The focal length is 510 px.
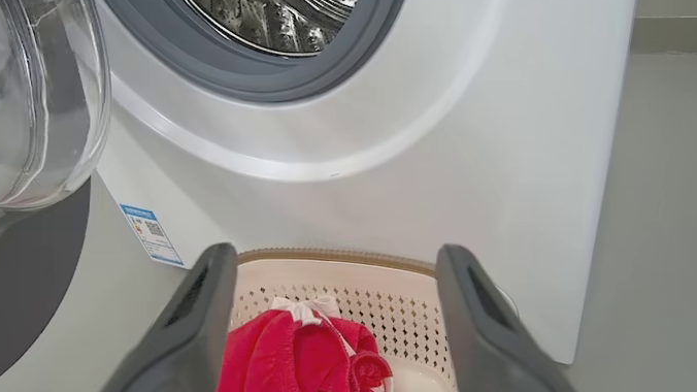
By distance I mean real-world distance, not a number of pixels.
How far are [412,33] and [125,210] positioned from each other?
0.494 meters

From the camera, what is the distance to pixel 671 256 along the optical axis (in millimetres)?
576

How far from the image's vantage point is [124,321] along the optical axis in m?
0.657

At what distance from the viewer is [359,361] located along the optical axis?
44.9 centimetres

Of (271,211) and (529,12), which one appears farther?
(271,211)

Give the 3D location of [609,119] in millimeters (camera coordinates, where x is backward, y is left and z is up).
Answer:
(-323, -163, 48)

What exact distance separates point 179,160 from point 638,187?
1.885ft

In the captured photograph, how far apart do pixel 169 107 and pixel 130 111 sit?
0.051m

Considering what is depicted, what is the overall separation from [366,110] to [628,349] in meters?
0.345

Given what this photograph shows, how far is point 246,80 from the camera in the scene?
466mm

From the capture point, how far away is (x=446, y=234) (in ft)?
1.496

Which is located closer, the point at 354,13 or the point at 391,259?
the point at 354,13

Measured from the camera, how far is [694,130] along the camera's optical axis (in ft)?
2.392

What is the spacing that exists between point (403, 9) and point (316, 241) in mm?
278

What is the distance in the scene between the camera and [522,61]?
0.322m

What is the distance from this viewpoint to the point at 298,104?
0.462 metres

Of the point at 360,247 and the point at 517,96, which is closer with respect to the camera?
the point at 517,96

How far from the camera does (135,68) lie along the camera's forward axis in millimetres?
522

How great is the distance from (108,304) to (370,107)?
19.44 inches

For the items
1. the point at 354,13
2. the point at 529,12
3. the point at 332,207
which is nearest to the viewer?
the point at 529,12

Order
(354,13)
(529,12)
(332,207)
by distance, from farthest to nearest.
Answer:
(332,207), (354,13), (529,12)

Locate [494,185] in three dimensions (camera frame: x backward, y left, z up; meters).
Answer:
(-0.396, -0.112, 0.009)

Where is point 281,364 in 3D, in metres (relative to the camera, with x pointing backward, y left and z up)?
(-0.414, 0.054, -0.136)
